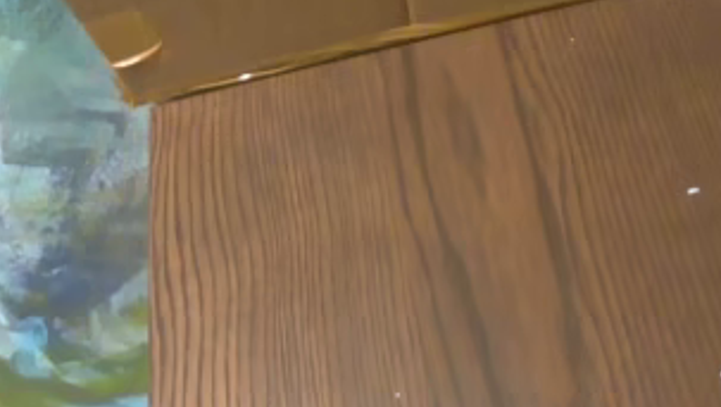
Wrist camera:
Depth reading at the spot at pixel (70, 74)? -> 22.8 inches.
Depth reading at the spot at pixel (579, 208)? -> 18.7 inches.
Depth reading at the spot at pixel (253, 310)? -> 19.0 inches.
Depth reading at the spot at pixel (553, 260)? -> 18.1 inches.
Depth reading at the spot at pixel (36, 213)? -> 28.0 inches.
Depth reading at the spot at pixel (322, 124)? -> 21.6 inches.
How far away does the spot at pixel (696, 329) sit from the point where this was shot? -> 16.6 inches.
